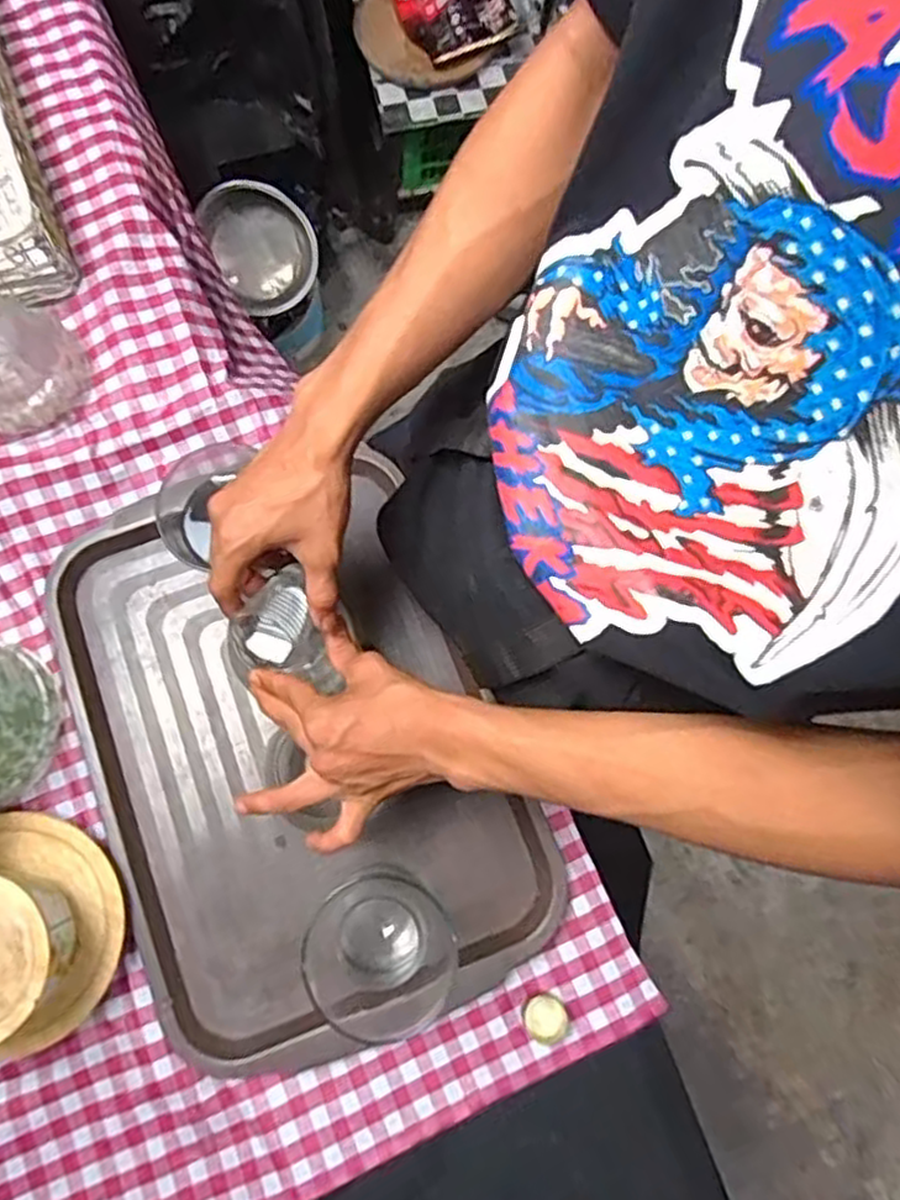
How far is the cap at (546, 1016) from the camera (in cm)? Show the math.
Opposite edges: (546, 992), (546, 1046)
Actual span ≈ 3.8 cm
Apparent span = 1046 − 992 = 54 px
Focal length ≈ 780 px
Depth = focal length × actual span / apparent span = 780 × 3.8 / 54 = 54.9 cm
